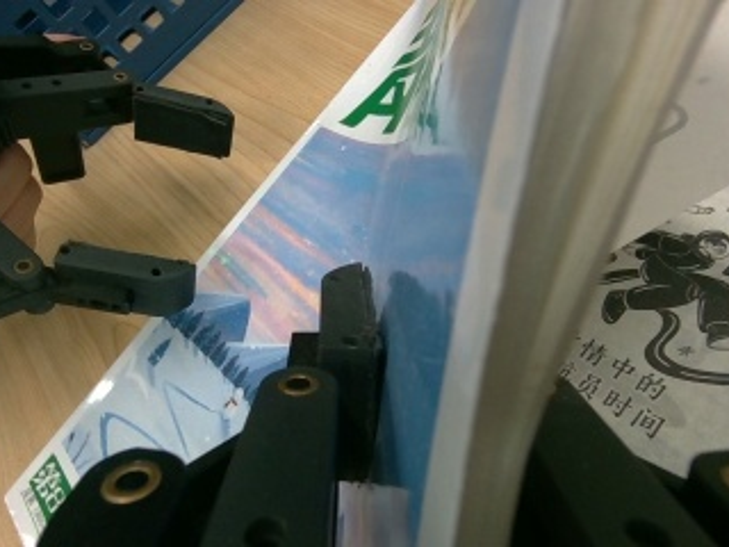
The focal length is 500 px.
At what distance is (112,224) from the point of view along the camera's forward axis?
9.86 inches

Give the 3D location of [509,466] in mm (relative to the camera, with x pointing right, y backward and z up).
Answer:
(18, -63, -24)

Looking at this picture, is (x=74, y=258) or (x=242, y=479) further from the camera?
(x=74, y=258)

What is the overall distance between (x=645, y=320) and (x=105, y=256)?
164mm

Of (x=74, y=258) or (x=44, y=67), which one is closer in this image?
(x=74, y=258)

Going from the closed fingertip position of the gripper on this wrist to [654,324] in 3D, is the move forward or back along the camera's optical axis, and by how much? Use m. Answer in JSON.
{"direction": "forward", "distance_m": 0.034}

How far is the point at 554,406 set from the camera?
0.070 m

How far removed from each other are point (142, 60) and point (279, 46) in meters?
0.091

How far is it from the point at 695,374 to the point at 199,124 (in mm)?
191

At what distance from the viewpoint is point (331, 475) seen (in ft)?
0.182

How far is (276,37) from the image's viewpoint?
0.277 m

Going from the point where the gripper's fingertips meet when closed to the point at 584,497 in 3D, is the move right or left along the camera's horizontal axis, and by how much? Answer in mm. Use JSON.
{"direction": "right", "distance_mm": 19}

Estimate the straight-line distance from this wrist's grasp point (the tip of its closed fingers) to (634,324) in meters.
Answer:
0.084

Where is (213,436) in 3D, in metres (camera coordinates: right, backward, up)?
(-0.055, -0.175, -0.059)

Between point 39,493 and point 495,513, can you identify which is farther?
point 39,493

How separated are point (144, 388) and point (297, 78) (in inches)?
6.59

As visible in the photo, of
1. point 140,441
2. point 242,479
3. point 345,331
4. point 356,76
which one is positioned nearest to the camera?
point 242,479

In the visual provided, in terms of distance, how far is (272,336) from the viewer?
0.186m

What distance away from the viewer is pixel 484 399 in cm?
6.3

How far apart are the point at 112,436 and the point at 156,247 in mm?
88

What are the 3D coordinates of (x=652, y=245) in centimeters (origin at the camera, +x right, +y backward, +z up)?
(8.9, -15.7, 0.9)

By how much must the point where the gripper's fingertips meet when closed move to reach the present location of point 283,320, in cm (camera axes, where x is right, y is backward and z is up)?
(-3.5, -7.6, -0.9)

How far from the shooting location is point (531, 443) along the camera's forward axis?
64mm

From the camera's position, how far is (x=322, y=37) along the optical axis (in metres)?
0.263

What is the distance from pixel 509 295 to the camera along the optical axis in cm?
6.4

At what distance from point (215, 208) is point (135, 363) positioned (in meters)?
0.078

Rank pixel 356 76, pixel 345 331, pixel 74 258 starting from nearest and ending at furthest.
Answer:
pixel 345 331
pixel 74 258
pixel 356 76
